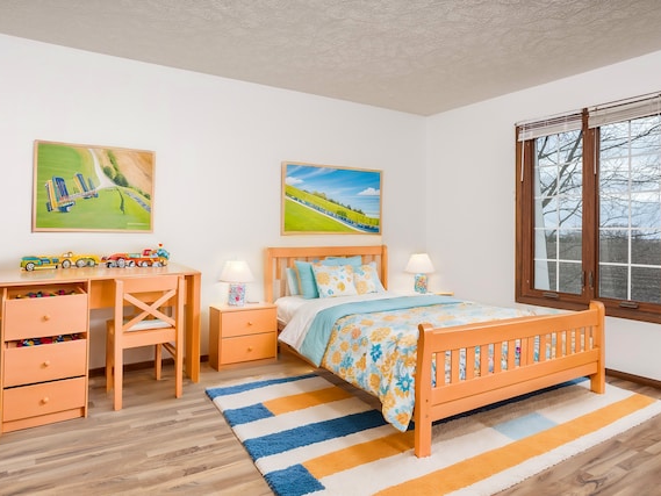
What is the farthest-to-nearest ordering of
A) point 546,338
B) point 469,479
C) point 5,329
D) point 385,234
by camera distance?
point 385,234 > point 546,338 > point 5,329 > point 469,479

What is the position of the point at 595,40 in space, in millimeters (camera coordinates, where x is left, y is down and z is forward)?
(-1966, -1545, 3299)

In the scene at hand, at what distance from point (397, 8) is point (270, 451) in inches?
110

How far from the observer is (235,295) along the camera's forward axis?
13.2 ft

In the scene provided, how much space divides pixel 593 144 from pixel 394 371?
2.94 metres

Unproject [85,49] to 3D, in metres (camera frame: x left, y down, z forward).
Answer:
(1.99, -1.61, 3.55)

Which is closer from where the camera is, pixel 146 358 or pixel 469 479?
pixel 469 479

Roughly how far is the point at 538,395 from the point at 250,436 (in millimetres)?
2125

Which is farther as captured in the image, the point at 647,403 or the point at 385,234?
the point at 385,234

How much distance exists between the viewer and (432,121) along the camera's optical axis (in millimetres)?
5559

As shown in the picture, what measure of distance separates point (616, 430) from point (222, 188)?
358 centimetres

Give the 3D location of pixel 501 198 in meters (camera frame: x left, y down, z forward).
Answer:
(-1.85, -0.54, 4.79)

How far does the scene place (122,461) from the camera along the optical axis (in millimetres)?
2285

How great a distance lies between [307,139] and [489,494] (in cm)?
366

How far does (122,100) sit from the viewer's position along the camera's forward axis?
12.2ft

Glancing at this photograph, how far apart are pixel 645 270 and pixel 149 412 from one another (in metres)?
3.99

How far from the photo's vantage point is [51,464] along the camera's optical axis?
2.26m

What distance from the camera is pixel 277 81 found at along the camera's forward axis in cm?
429

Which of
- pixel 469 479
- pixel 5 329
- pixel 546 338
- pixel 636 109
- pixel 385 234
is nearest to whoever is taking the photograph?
pixel 469 479

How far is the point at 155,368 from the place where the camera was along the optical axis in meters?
3.70

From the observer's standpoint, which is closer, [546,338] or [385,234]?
[546,338]

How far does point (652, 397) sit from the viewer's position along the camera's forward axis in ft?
10.8

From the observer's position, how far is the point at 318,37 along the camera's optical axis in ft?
10.7
